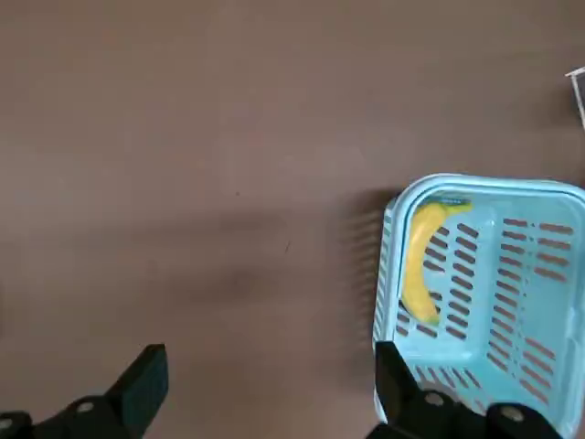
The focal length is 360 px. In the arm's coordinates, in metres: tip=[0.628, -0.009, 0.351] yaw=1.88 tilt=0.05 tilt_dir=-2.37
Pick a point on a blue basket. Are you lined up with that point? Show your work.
Blue basket: at (486, 283)
Going straight down, the gripper lands at: (293, 242)
Gap right in the picture ≈ 0.267 m
Gap up in the picture ≈ -0.059 m
Picture right, in the arm's axes = (cos(yaw), sin(yaw)) = (cos(1.88), sin(1.88)) = (-0.304, 0.953)
Picture up, in the arm's axes = (-sin(yaw), cos(yaw)) = (-0.953, -0.304)
Move = gap right * picture right + gap up * picture up = 0.267 * (-0.304, 0.953) + (-0.059) * (-0.953, -0.304) = (-0.025, 0.272) m
Goal = tip + move = (0.628, -0.009) + (-0.025, 0.272) = (0.603, 0.263) m
Distance to move = sqrt((-0.025)^2 + 0.272^2) = 0.273 m
Lined up (within 0.02 m)? 0.273 >= 0.02, so no
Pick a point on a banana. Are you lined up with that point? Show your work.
Banana: at (416, 262)
Going straight down, the gripper lands at: (293, 242)
Gap right in the picture ≈ 0.161 m
Gap up in the picture ≈ -0.023 m
Picture right, in the arm's axes = (cos(yaw), sin(yaw)) = (cos(1.88), sin(1.88)) = (-0.304, 0.953)
Picture up, in the arm's axes = (-sin(yaw), cos(yaw)) = (-0.953, -0.304)
Move = gap right * picture right + gap up * picture up = 0.161 * (-0.304, 0.953) + (-0.023) * (-0.953, -0.304) = (-0.027, 0.160) m
Goal = tip + move = (0.628, -0.009) + (-0.027, 0.160) = (0.601, 0.151) m
Distance to move = sqrt((-0.027)^2 + 0.160^2) = 0.162 m
Lined up (within 0.02 m)? 0.162 >= 0.02, so no
